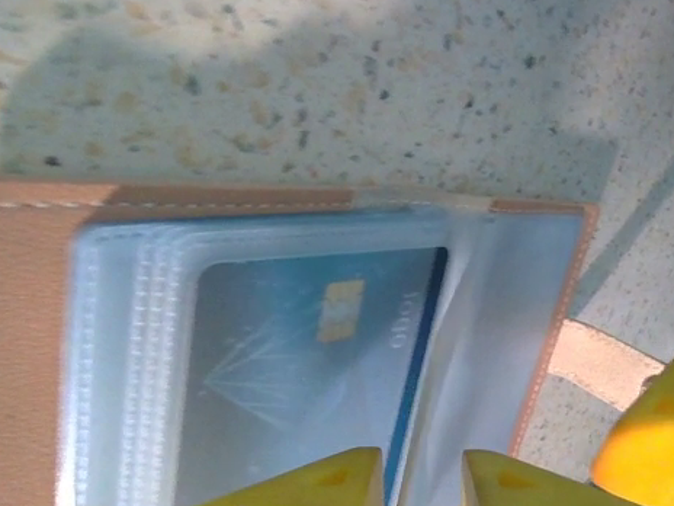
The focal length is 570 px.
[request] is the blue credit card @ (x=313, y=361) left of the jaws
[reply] yes
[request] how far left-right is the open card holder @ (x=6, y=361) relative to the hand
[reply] 5.3 cm to the left
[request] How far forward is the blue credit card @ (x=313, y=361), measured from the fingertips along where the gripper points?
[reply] 1.2 cm
